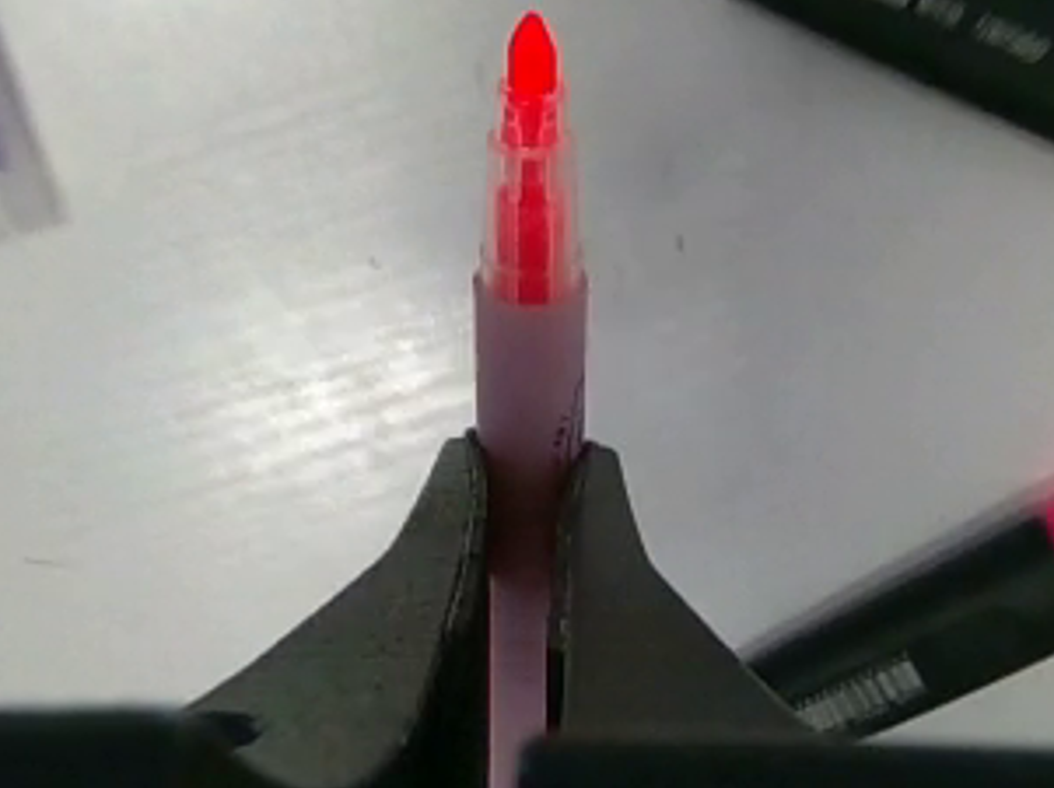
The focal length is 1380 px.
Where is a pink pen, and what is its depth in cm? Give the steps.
Position in the image: (534, 295)
Opposite edges: (477, 418), (583, 418)
Apparent size = 583 − 477 = 106 px
Real size ≈ 1.1 cm
Distance from the camera = focal length × real size / apparent size = 1380 × 1.1 / 106 = 14.3 cm
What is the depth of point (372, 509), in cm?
26.2
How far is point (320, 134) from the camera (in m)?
0.240
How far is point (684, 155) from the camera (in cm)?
24.4
